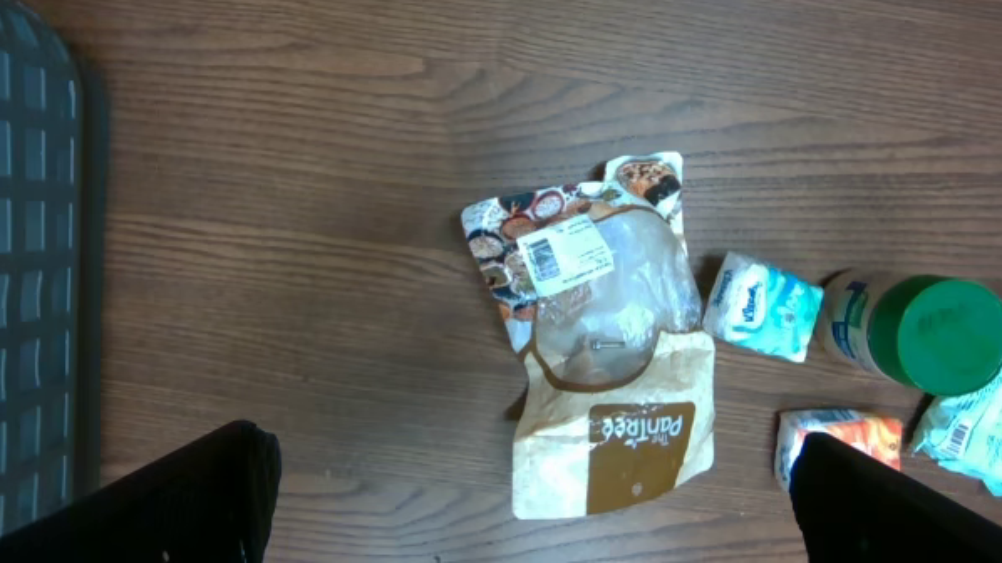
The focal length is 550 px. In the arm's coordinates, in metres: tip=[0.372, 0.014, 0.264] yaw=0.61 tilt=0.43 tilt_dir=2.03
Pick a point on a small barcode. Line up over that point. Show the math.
Small barcode: pixel (547, 268)
Spot straight below the gripper: (504, 305)
Gap right in the picture ≈ 0.024 m
Gap up in the picture ≈ 0.022 m
Picture right, in the arm's axes = (cos(yaw), sin(yaw)) = (cos(0.61), sin(0.61)) = (0.820, 0.573)
Picture up, in the arm's axes = (-sin(yaw), cos(yaw)) = (-0.573, 0.820)
Move = gap right × picture right + gap up × picture up = 0.024 × (0.820, 0.573) + 0.022 × (-0.573, 0.820) = (0.007, 0.032) m
Target = tip + move = (0.372, 0.014) + (0.007, 0.032) = (0.379, 0.046) m
Distance to move = √(0.007² + 0.032²) = 0.033 m
Lined up before moving (within 0.02 m)? 0.033 ≥ 0.02, so no
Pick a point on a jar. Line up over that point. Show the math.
Jar: pixel (919, 327)
Spot straight below the gripper: (504, 305)
Gap right in the picture ≈ 0.225 m
Gap up in the picture ≈ -0.007 m
Picture right, in the arm's axes = (cos(yaw), sin(yaw)) = (cos(0.61), sin(0.61)) = (0.820, 0.573)
Picture up, in the arm's axes = (-sin(yaw), cos(yaw)) = (-0.573, 0.820)
Move = gap right × picture right + gap up × picture up = 0.225 × (0.820, 0.573) + (-0.007) × (-0.573, 0.820) = (0.189, 0.123) m
Target = tip + move = (0.372, 0.014) + (0.189, 0.123) = (0.561, 0.137) m
Distance to move = √(0.189² + 0.123²) = 0.225 m
Lined up before moving (within 0.02 m)? 0.225 ≥ 0.02, so no
